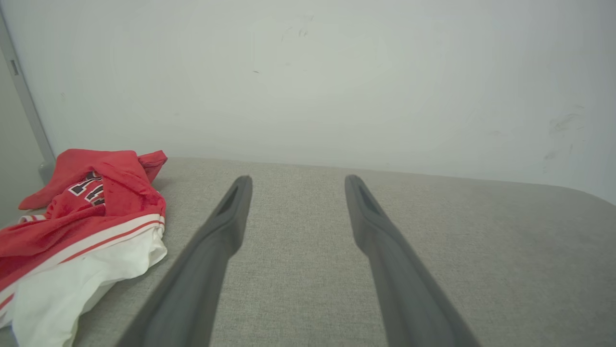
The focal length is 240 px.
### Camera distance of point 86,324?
It's 18.7 cm away.

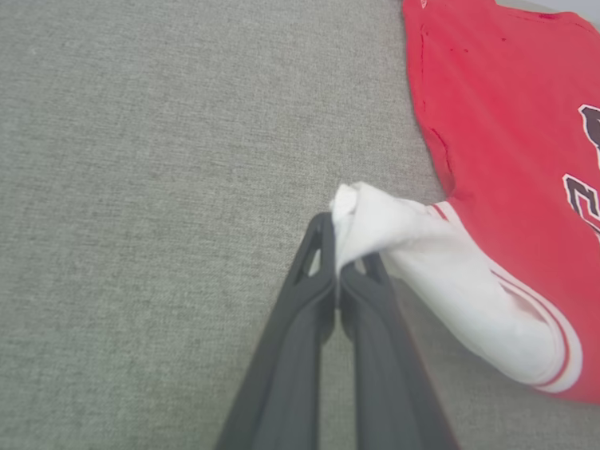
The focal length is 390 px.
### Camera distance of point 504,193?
It's 21.5 cm away.

